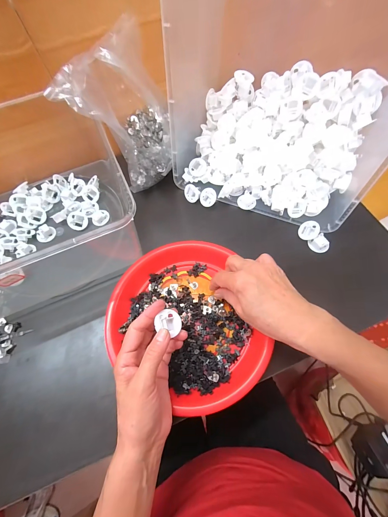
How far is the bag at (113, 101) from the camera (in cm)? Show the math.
Edge pixels: (69, 60), (168, 173)
Actual span: about 25.1 cm
Apparent span = sqrt((168 - 69)^2 + (173 - 60)^2) = 150 px
Focal length: about 230 px
Depth = focal length * actual span / apparent span = 230 * 25.1 / 150 = 38.5 cm
